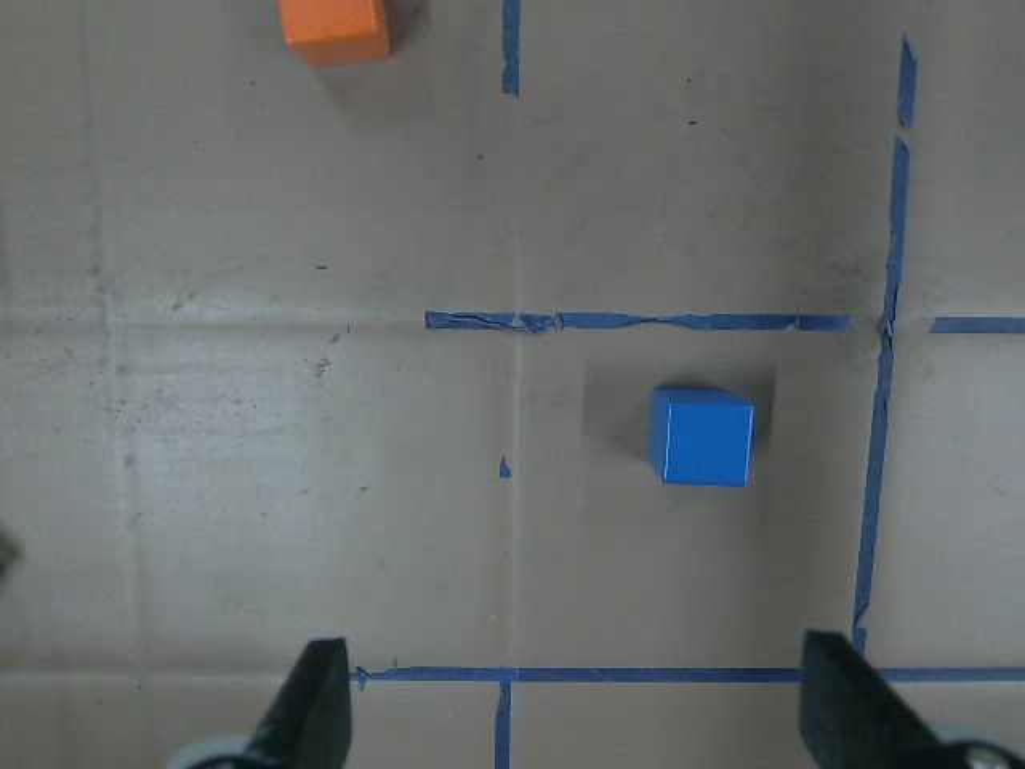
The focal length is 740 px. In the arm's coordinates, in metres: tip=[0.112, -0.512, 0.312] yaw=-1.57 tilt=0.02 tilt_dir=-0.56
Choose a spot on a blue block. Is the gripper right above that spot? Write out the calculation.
Blue block: pixel (699, 439)
Spot straight below the gripper: (531, 427)
Gap right in the image ≈ 0.093 m
Gap up in the image ≈ 0.000 m
Image right, in the arm's axes = (cos(yaw), sin(yaw)) = (cos(-1.57), sin(-1.57)) = (0.001, -1.000)
Image up, in the arm's axes = (-sin(yaw), cos(yaw)) = (1.000, 0.001)
Move = gap right * image right + gap up * image up = 0.093 * (0.001, -1.000) + 0.000 * (1.000, 0.001) = (0.000, -0.093) m
Goal = tip + move = (0.112, -0.512) + (0.000, -0.093) = (0.112, -0.605) m
Length of the move = sqrt(0.000^2 + (-0.093)^2) = 0.093 m
Lined up (within 0.02 m)? 0.093 >= 0.02, so no
